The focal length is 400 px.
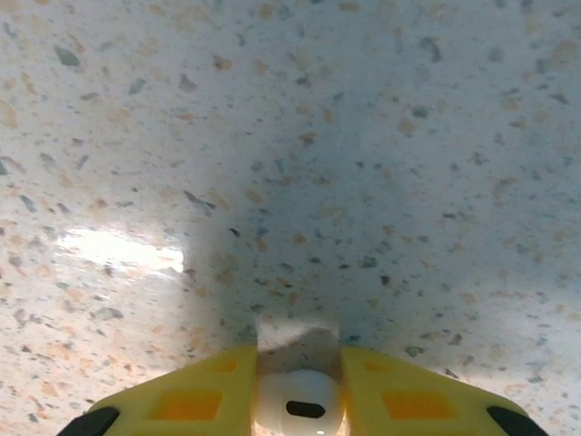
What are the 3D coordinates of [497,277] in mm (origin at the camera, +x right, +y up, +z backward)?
(44, -13, -84)

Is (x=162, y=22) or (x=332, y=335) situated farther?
(x=332, y=335)

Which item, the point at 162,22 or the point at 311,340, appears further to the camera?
the point at 311,340

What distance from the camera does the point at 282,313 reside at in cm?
8.8

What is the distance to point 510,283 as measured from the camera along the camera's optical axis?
3.32 inches

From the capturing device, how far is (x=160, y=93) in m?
0.071

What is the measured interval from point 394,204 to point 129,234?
0.055 m

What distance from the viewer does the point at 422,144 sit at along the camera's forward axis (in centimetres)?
7.4

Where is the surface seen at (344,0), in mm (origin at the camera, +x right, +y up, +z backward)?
(9, 36, -65)

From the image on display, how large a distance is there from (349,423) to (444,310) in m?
0.032

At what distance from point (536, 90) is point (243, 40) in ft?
0.172

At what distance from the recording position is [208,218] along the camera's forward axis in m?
0.080

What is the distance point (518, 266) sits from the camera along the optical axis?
0.272 feet

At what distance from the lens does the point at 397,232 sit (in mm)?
80

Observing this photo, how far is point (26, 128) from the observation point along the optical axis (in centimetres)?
7.4

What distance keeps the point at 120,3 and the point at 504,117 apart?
0.070m
